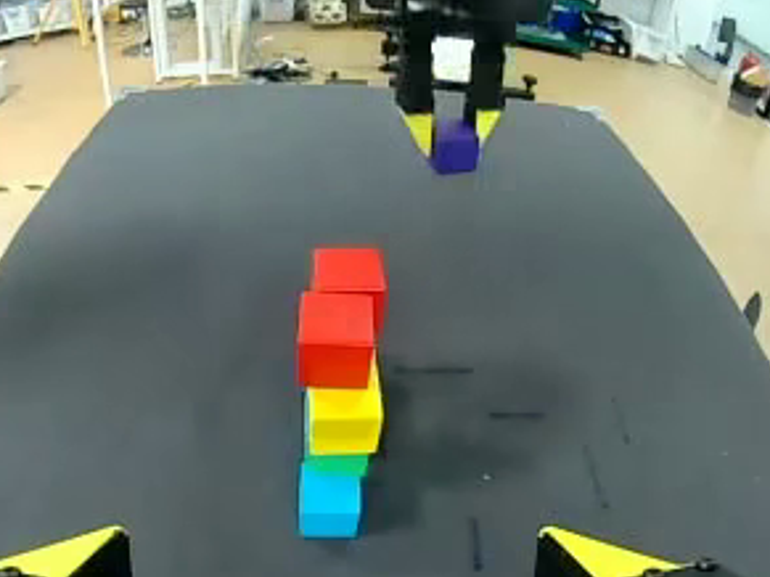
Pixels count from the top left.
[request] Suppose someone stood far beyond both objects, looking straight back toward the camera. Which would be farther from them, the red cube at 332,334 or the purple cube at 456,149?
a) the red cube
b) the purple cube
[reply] a) the red cube
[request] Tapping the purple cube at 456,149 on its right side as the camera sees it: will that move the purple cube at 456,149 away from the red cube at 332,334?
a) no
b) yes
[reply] a) no
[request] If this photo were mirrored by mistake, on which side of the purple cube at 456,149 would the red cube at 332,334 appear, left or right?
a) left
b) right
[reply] b) right
